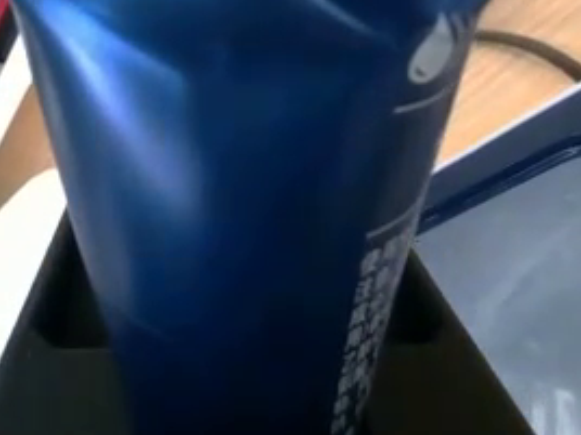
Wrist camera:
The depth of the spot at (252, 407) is 0.067 m.
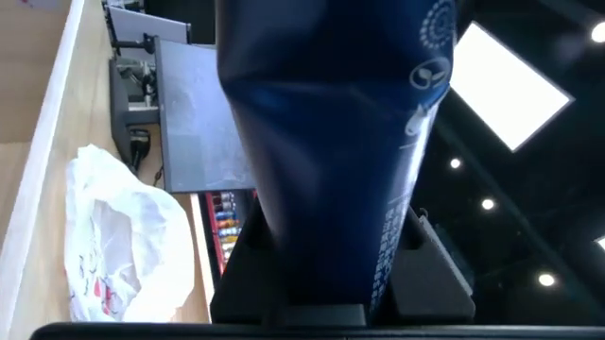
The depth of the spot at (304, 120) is 0.049 m.
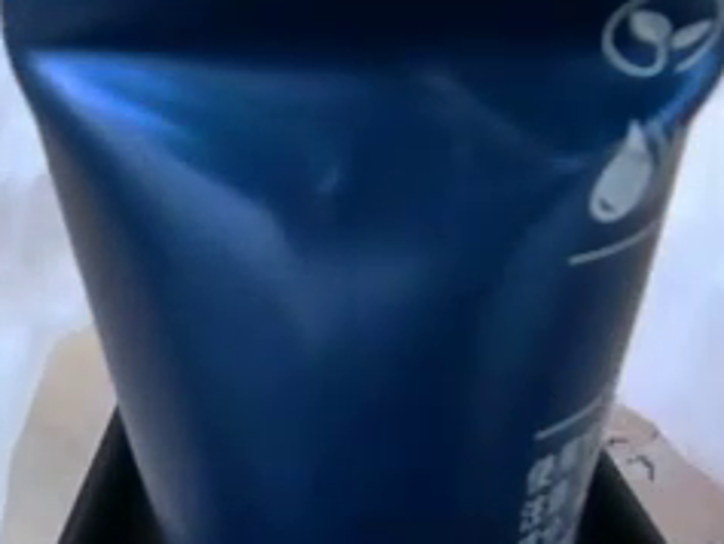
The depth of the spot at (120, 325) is 0.056 m.
